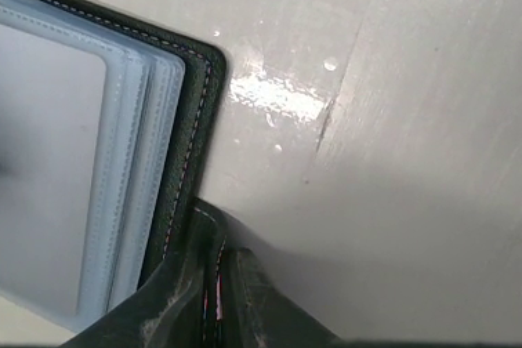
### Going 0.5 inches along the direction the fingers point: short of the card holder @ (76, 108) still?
Yes

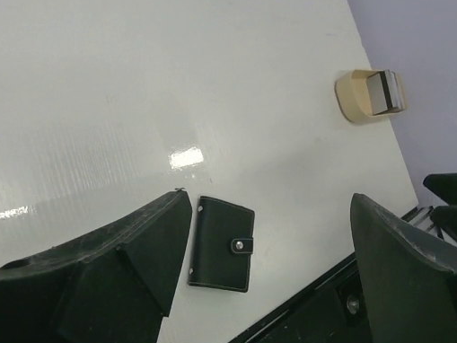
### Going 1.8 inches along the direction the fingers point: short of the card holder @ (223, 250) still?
Yes

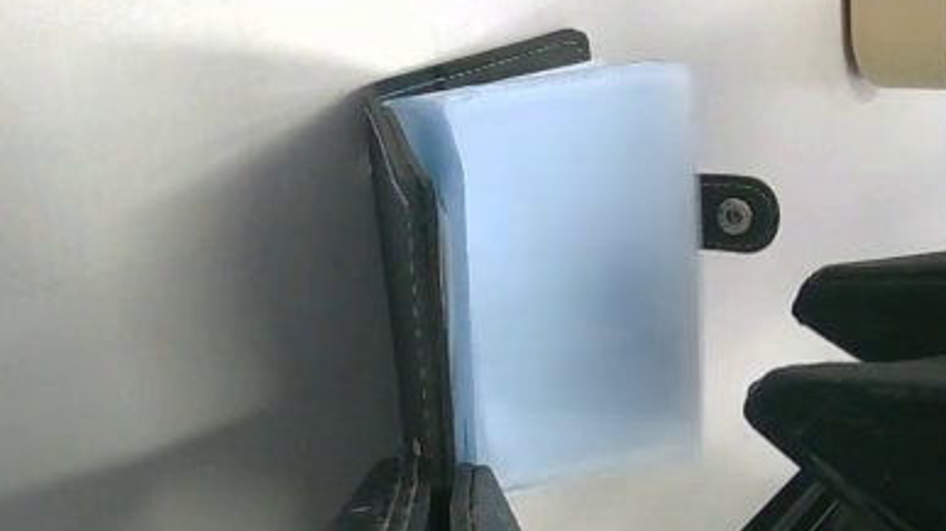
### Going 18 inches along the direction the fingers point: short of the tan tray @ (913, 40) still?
No

